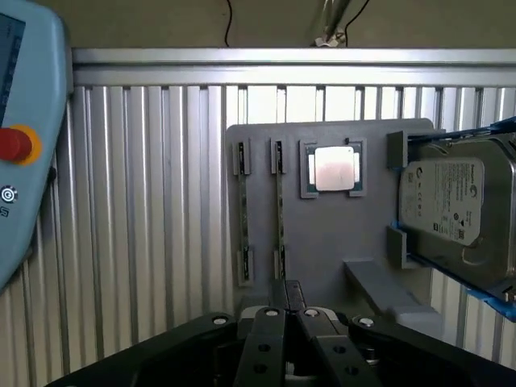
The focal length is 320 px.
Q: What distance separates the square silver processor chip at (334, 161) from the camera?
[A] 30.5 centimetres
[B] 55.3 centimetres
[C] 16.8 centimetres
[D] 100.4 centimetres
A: A
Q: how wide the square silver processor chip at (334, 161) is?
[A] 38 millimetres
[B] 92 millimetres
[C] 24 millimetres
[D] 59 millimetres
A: A
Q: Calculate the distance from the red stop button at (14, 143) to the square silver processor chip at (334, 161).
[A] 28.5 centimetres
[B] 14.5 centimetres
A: A
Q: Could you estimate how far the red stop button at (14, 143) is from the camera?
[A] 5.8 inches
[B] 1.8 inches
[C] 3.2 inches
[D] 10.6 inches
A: D
